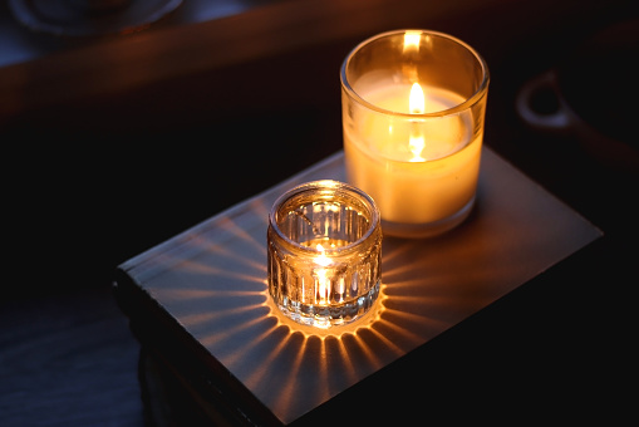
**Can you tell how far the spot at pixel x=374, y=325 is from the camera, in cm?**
74.4 cm

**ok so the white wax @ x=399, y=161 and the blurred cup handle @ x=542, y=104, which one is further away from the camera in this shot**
the blurred cup handle

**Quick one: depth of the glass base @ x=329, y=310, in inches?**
29.0 in

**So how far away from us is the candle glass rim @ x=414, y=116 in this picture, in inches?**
28.7 in

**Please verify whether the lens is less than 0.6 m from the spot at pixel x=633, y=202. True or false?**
false

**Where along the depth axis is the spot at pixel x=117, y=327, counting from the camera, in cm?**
84.6 cm

